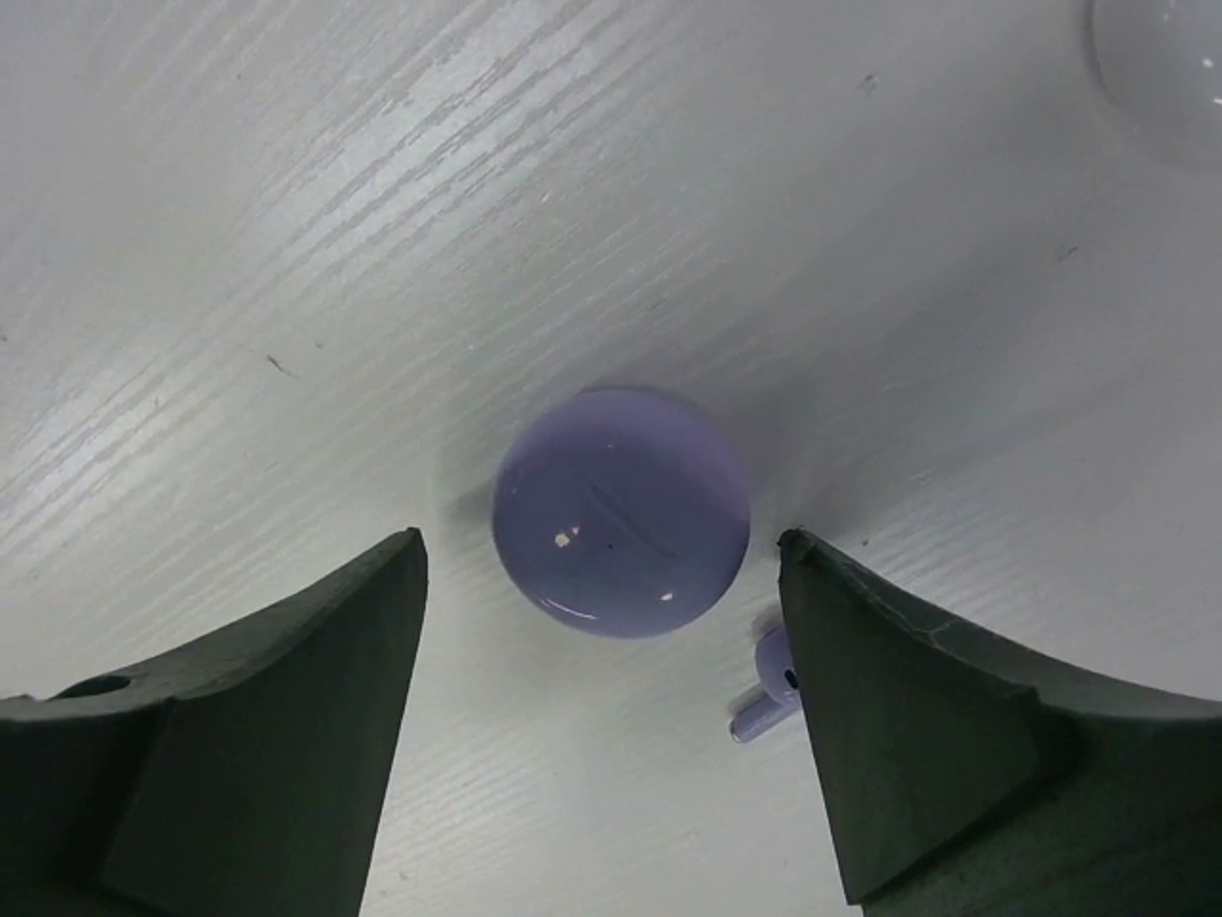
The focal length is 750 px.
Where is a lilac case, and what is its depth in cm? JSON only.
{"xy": [621, 512], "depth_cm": 13.3}
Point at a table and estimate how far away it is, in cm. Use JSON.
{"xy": [231, 230], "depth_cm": 14.1}
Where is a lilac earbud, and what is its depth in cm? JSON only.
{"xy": [768, 690], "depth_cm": 15.3}
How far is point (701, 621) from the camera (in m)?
0.160
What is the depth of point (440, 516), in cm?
15.9
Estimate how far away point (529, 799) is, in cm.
18.8
